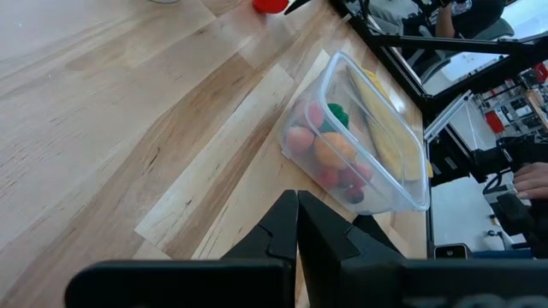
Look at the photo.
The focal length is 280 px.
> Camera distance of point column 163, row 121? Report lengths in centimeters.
23.0 cm
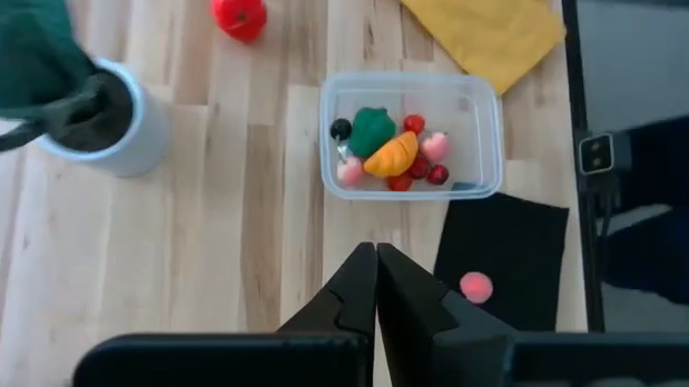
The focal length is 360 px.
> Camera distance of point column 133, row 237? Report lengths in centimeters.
37.1 cm
